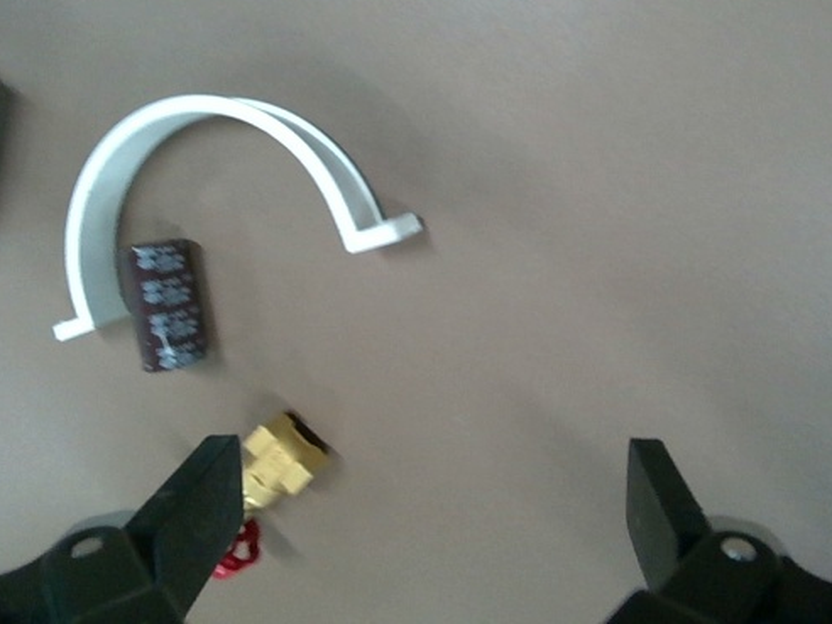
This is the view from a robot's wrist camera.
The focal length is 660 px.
Q1. If the robot finishes with the white arc-shaped clip and moves on to the brass valve, is its sideways motion in the image to the left or right?
A1. right

Q2. Turn the picture a quarter turn counterclockwise: would the white arc-shaped clip be above or below the brass valve?
A2. below

Q3. To push the dark maroon capacitor off the nearer of the photo's left and right edges, which side of it do I poke, left or right?
A3. right

